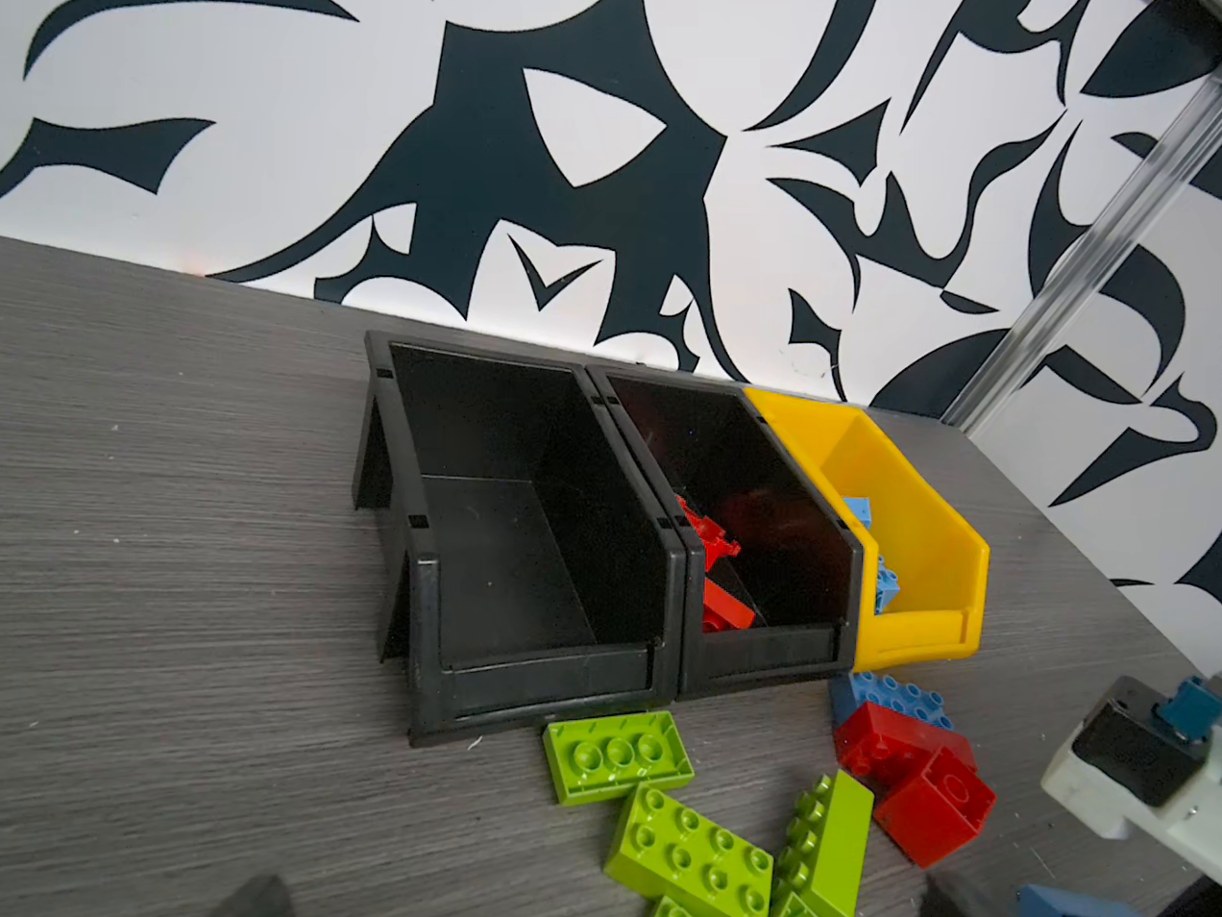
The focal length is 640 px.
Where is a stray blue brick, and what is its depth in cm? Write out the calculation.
Location: (891, 691)
Edge pixels: (831, 700), (943, 702)
Apparent size = sqrt((943 - 831)^2 + (702 - 700)^2) = 112 px
Actual size: about 6.2 cm
Distance = focal length * actual size / apparent size = 640 * 6.2 / 112 = 35.4 cm
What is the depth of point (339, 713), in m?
0.267
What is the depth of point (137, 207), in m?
0.439
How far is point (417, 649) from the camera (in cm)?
23.3
